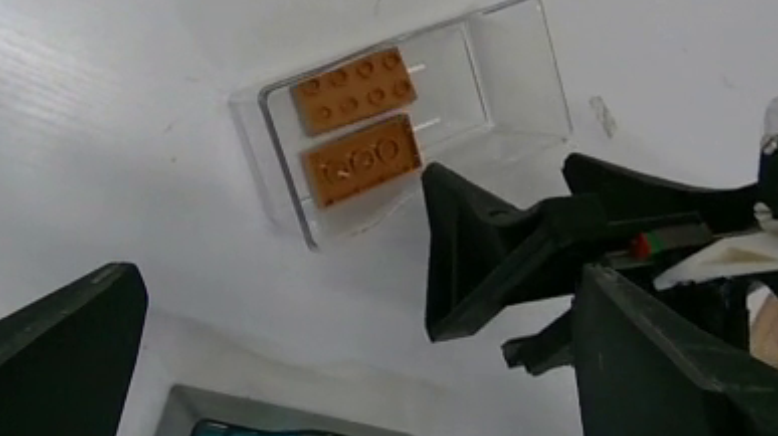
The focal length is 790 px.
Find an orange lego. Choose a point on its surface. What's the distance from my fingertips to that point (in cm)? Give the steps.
Where the fingertips would meet: pixel (337, 284), depth: about 14.9 cm
Orange lego: pixel (354, 163), depth: about 42.4 cm
Ahead = object depth - fingertip depth = 42.4 - 14.9 = 27.5 cm
Right of the fingertips: about -0.2 cm
Down from the fingertips: about -3.4 cm
Distance = sqrt(ahead^2 + right^2 + down^2) = sqrt(27.5^2 + (-0.2)^2 + (-3.4)^2) = 27.7 cm
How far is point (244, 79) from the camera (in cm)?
40.5
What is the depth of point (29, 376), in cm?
10.5
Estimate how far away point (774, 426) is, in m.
0.074
